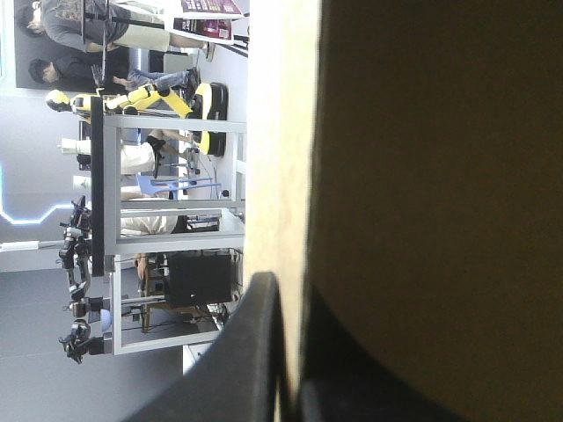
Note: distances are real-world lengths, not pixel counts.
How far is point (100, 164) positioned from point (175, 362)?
7.347 ft

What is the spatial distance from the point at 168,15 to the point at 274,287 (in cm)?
235.1

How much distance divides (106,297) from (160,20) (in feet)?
6.278

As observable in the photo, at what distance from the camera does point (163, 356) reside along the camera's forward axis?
11.349 feet

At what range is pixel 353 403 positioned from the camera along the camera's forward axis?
61 mm

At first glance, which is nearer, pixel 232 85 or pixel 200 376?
pixel 200 376

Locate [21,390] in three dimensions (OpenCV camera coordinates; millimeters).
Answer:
(-1744, 1374, 2985)

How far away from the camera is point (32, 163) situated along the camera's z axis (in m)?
4.061

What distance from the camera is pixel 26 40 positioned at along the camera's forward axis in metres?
3.661

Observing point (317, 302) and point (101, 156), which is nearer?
point (317, 302)

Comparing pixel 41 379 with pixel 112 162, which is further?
pixel 41 379

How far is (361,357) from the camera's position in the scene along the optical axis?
0.076m

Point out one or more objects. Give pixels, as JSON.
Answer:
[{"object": "box", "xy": [422, 176]}]

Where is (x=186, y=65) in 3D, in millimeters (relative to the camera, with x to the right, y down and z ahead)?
(-911, -1230, 4326)

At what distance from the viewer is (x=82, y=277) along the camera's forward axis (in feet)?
9.095

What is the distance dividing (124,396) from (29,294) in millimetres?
1410

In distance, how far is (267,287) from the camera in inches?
4.15

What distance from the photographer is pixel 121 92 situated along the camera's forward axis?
3684 millimetres
